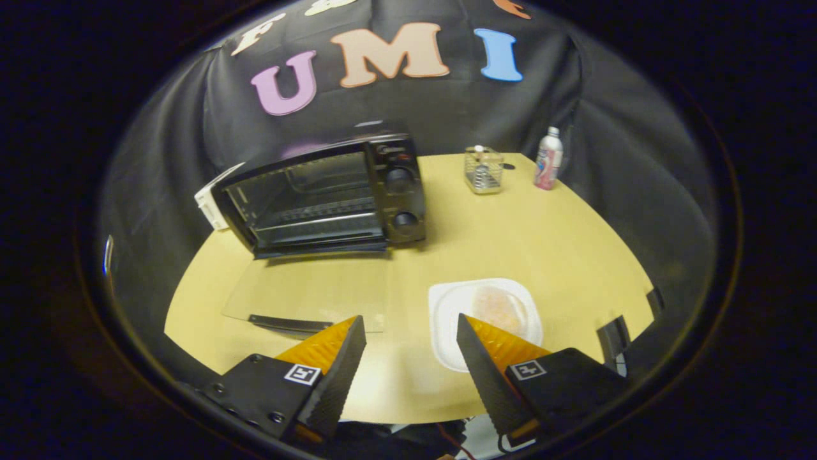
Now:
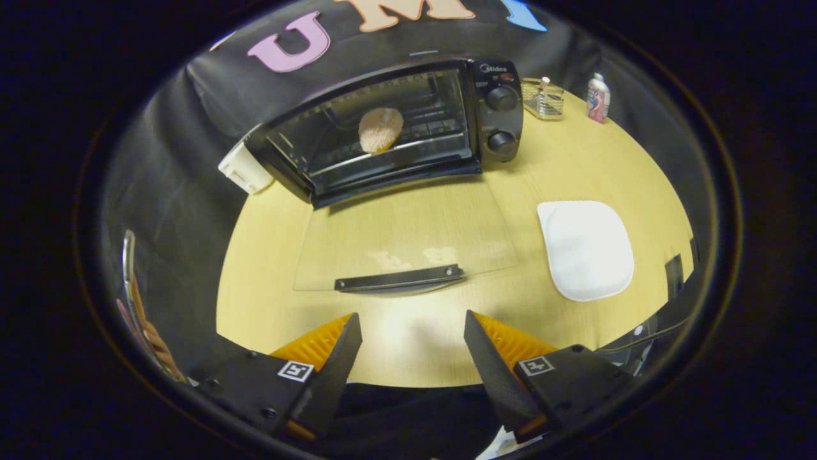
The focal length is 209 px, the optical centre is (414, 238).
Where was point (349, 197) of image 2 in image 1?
[281, 255]
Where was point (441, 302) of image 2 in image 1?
hidden
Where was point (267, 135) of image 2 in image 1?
[227, 188]
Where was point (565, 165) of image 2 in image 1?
[483, 242]
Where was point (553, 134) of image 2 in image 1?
[482, 210]
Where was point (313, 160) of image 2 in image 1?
[262, 217]
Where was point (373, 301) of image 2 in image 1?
[280, 339]
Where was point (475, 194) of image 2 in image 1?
[379, 270]
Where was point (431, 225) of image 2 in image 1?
[334, 291]
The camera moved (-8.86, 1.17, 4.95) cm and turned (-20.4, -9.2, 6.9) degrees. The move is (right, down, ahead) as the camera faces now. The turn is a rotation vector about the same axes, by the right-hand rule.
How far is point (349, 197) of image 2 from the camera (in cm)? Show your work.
Match in image 1: (281, 255)
Lens distortion: too large to triangulate
Depth by eye: about 29.4 cm
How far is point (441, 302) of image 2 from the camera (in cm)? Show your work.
Match in image 1: hidden, so can't triangulate
Depth by eye: about 22.8 cm
